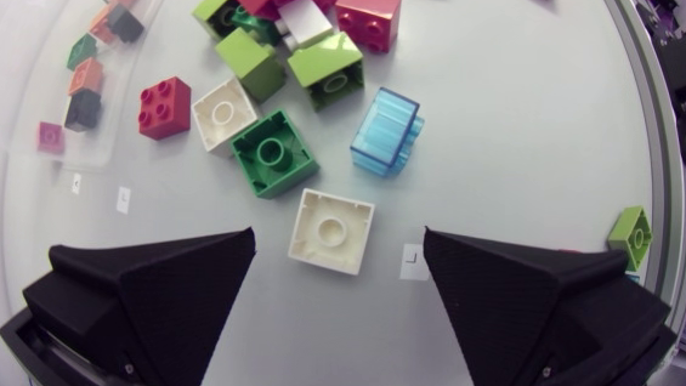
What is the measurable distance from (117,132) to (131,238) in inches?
3.37

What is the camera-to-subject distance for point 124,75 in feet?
0.54

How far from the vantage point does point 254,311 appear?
13.9 centimetres

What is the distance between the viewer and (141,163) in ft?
0.51

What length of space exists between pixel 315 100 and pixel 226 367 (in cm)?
16.8

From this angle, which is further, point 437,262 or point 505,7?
point 505,7

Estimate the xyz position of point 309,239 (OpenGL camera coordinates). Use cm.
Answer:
(-1.5, -2.1, -12.4)

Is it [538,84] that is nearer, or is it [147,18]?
[538,84]

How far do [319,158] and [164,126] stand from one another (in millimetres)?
100

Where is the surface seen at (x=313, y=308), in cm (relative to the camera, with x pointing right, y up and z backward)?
(-1.5, -6.2, -13.6)

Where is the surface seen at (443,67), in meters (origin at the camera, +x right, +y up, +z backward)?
(0.060, 0.073, -0.142)

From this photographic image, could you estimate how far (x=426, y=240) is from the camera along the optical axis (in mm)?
110

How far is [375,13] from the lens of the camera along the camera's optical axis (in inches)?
4.55

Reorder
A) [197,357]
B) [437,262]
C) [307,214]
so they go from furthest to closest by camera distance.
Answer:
1. [307,214]
2. [437,262]
3. [197,357]

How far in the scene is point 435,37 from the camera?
0.14 m

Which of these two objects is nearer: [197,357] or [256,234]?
[197,357]

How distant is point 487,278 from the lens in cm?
6.5

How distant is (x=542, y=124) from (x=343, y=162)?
125 mm

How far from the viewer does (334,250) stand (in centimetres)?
12.1

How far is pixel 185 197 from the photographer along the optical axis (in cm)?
14.9

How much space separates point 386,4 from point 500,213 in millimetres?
126

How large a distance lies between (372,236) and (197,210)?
102mm

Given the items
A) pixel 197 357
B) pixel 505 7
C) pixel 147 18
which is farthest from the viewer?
pixel 147 18
